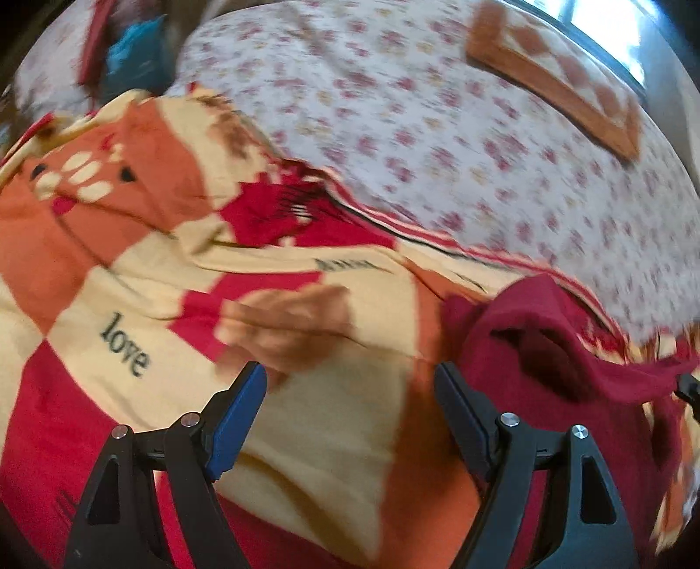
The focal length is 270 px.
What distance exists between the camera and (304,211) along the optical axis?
0.312m

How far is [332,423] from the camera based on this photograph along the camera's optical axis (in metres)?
0.139

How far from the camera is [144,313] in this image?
16.1 centimetres

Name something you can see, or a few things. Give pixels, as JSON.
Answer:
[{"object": "garment", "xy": [546, 350]}]

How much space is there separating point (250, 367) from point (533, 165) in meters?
0.443

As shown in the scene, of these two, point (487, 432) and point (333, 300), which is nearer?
point (487, 432)

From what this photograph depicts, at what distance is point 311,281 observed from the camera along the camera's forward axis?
0.789 ft

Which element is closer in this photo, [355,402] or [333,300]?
[355,402]

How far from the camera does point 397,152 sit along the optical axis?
0.337 m

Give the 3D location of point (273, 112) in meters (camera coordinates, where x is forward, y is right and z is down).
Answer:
(0.339, -0.120, -0.282)

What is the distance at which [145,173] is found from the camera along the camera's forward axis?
18.8 cm

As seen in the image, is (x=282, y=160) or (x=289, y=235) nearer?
(x=289, y=235)

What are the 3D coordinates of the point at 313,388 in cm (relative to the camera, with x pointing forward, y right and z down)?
(15.2, -2.2, 5.7)

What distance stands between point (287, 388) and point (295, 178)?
26.5 centimetres

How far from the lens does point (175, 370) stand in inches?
5.68

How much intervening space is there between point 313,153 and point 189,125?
0.183m

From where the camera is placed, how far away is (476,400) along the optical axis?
0.265 ft

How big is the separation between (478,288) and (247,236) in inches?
11.31
